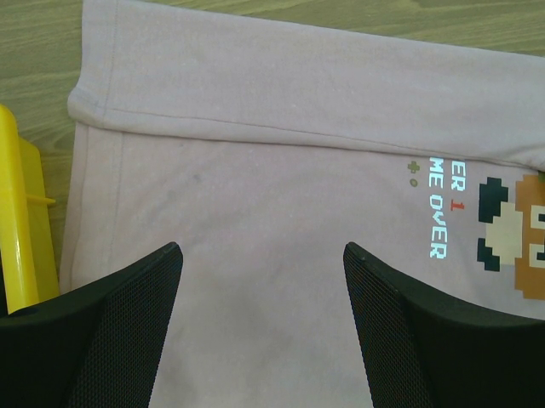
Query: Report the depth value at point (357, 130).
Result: 11.1 in
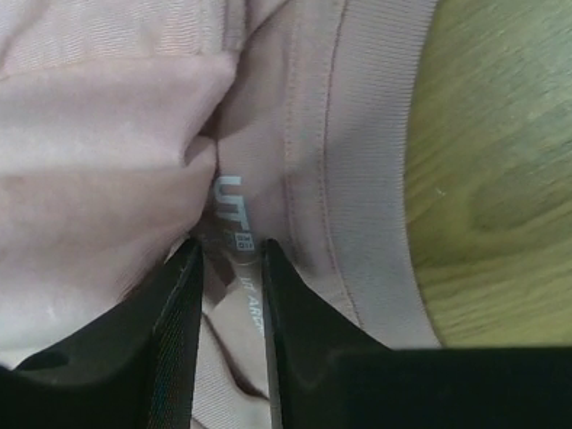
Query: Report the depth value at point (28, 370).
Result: 2.7 in
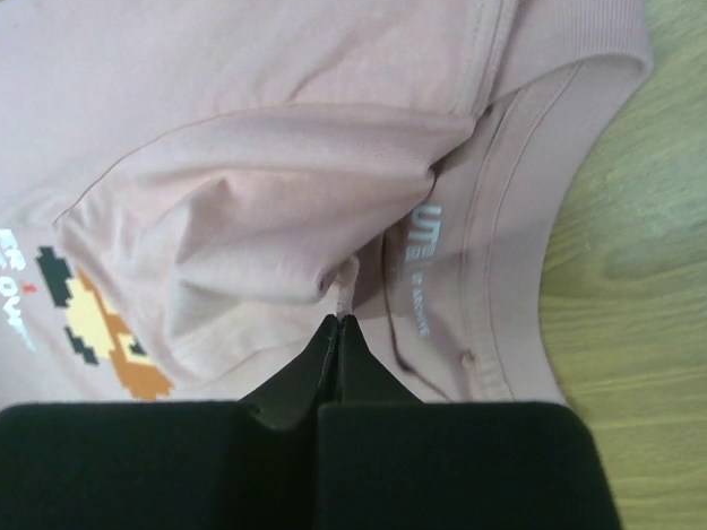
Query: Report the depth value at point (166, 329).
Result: 8.9 in
